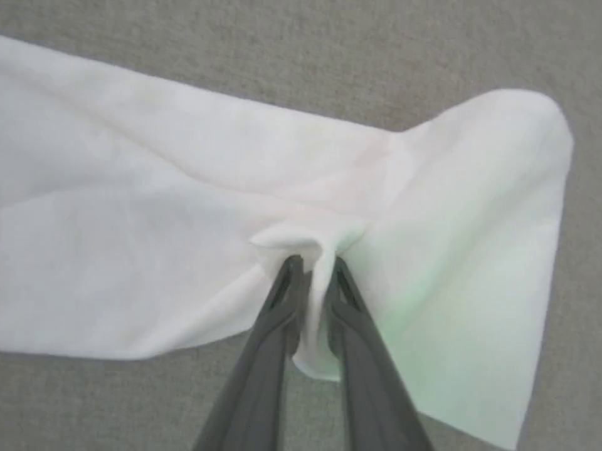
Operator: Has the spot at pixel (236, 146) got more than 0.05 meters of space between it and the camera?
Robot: Yes
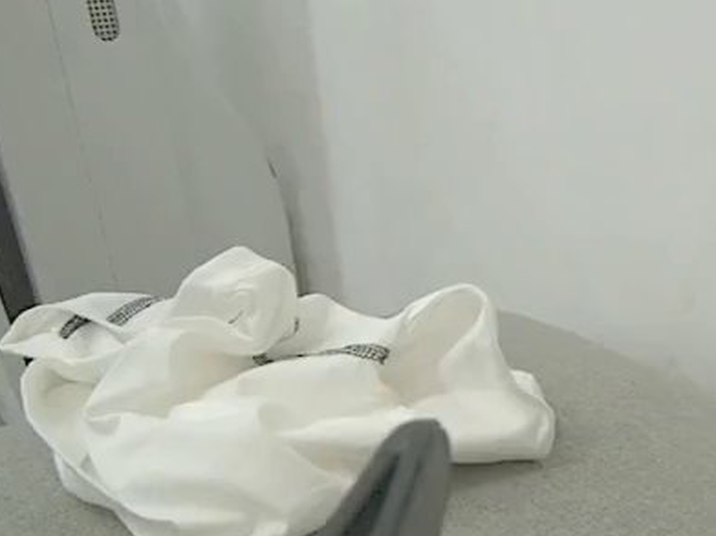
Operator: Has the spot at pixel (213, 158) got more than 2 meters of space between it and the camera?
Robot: No
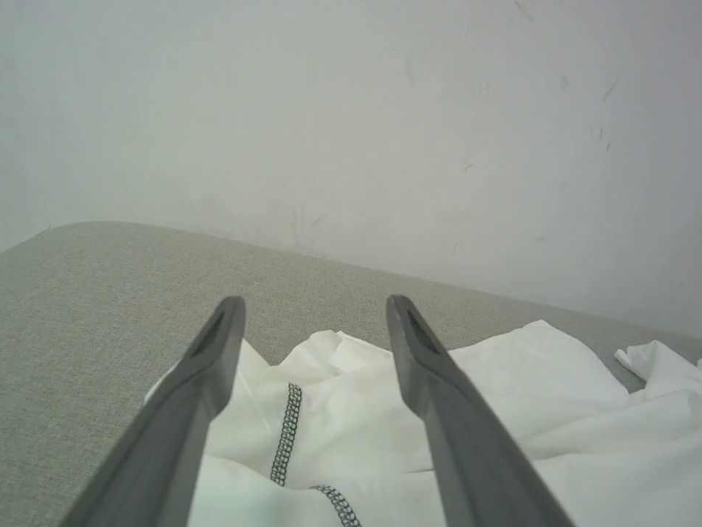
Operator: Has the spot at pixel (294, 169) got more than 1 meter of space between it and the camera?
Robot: No
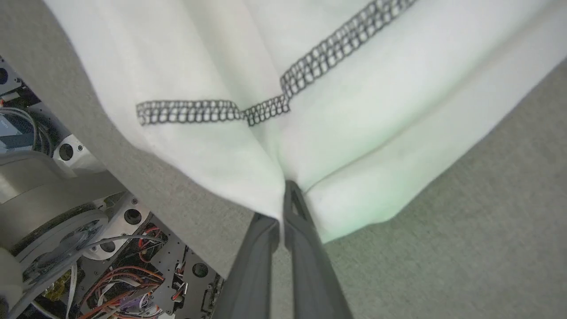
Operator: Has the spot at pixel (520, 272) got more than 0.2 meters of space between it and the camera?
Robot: No
